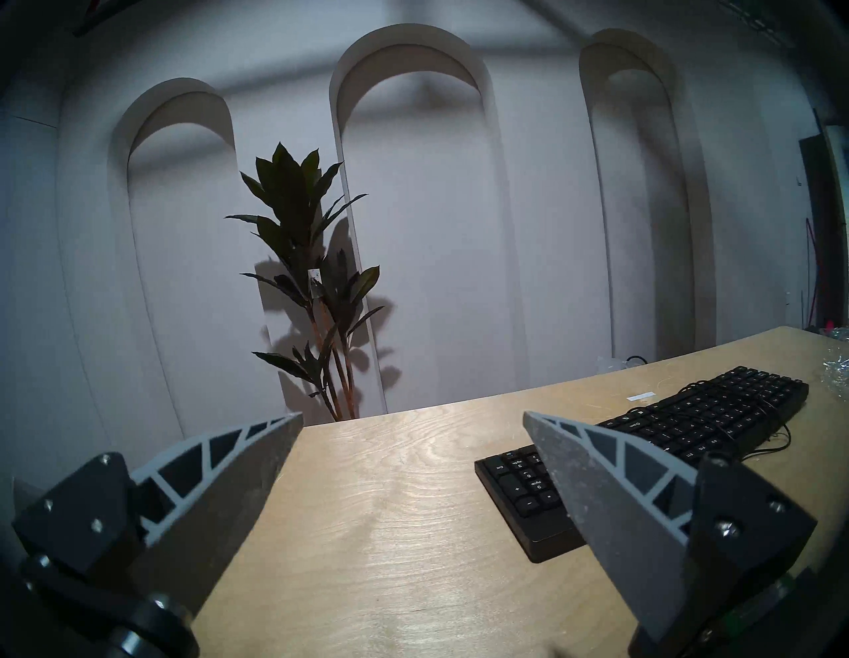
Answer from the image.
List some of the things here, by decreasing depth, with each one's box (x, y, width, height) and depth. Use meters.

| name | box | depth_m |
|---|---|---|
| green potted plant | [228, 144, 156, 277] | 1.495 |
| small white label | [308, 269, 14, 30] | 1.434 |
| black keyboard | [475, 366, 334, 196] | 0.302 |

